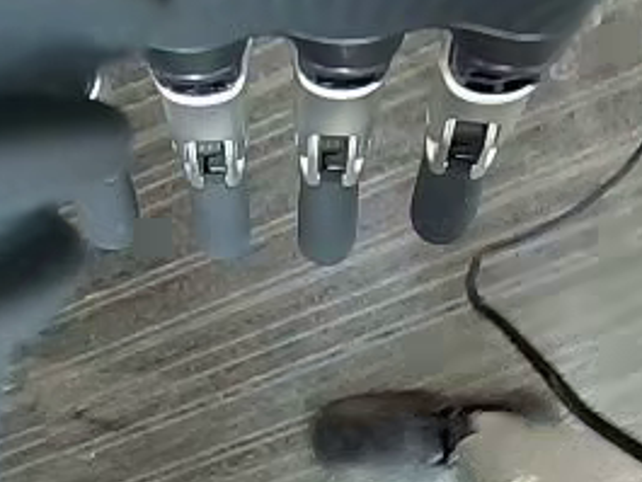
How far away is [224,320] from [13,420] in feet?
0.657

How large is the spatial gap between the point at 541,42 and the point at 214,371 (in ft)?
1.711

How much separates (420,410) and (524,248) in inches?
5.82

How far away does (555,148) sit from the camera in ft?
1.981

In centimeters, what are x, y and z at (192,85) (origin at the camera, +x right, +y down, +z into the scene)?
(-2.5, -3.0, 15.2)

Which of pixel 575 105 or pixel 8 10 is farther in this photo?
pixel 575 105

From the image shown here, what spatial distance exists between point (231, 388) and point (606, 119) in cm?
35.0

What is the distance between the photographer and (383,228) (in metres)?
0.607

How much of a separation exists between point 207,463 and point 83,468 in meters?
0.106

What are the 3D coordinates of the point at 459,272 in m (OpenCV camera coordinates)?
(0.105, 0.026, 0.603)

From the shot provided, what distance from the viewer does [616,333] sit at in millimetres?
596

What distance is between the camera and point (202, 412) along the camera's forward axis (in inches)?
23.76

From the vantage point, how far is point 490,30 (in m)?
0.105

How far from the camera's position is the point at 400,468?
596mm

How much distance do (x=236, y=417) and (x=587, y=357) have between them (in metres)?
0.276

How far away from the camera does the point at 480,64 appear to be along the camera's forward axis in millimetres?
127

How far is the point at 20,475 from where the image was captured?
60.7cm

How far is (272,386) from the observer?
0.603 meters

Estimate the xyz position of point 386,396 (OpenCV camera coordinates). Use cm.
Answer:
(5.1, 12.4, 59.9)
